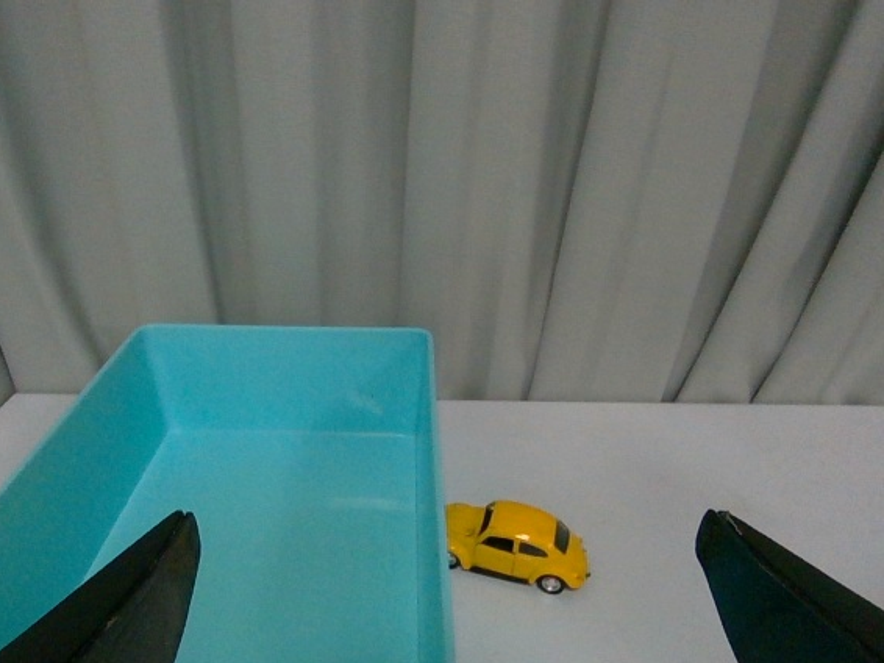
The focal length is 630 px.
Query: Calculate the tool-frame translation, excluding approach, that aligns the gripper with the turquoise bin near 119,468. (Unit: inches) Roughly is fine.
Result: left by 8 inches, down by 8 inches
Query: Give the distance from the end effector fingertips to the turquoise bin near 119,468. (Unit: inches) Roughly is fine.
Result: 16 inches
